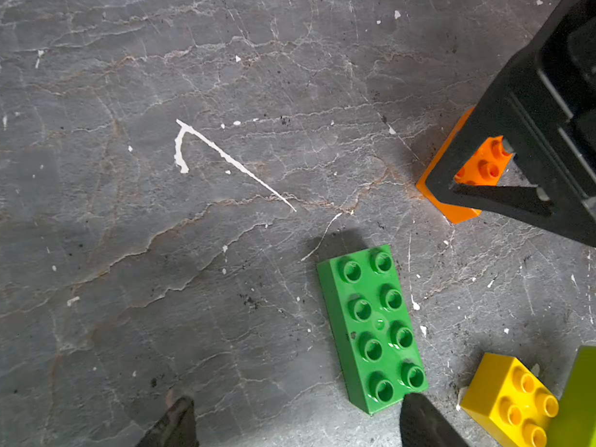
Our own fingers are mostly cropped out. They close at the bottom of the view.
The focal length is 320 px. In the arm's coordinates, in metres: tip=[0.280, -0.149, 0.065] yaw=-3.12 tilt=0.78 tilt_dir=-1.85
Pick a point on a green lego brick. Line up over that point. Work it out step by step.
Green lego brick: pixel (358, 279)
Going straight down, the gripper lands at: (269, 389)
Error right in the picture ~ 0.034 m
Error up in the picture ~ 0.044 m
Picture right, in the arm's axes = (cos(yaw), sin(yaw)) = (cos(-3.12), sin(-3.12)) = (-1.000, -0.022)
Picture up, in the arm's axes = (-sin(yaw), cos(yaw)) = (0.022, -1.000)
Move = error right * picture right + error up * picture up = 0.034 * (-1.000, -0.022) + 0.044 * (0.022, -1.000) = (-0.033, -0.045) m
Goal = tip + move = (0.280, -0.149) + (-0.033, -0.045) = (0.247, -0.194) m
Length of the move = sqrt((-0.033)**2 + (-0.045)**2) = 0.056 m
Lined up to begin with (within 0.02 m)? 0.056 >= 0.02, so no
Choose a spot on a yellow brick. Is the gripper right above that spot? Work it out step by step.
Yellow brick: pixel (510, 401)
Going straight down, the gripper lands at: (269, 389)
Error right in the picture ~ 0.111 m
Error up in the picture ~ -0.007 m
Picture right, in the arm's axes = (cos(yaw), sin(yaw)) = (cos(-3.12), sin(-3.12)) = (-1.000, -0.022)
Picture up, in the arm's axes = (-sin(yaw), cos(yaw)) = (0.022, -1.000)
Move = error right * picture right + error up * picture up = 0.111 * (-1.000, -0.022) + (-0.007) * (0.022, -1.000) = (-0.111, 0.005) m
Goal = tip + move = (0.280, -0.149) + (-0.111, 0.005) = (0.169, -0.144) m
Length of the move = sqrt((-0.111)**2 + 0.005**2) = 0.111 m
Lined up (within 0.02 m)? 0.111 >= 0.02, so no
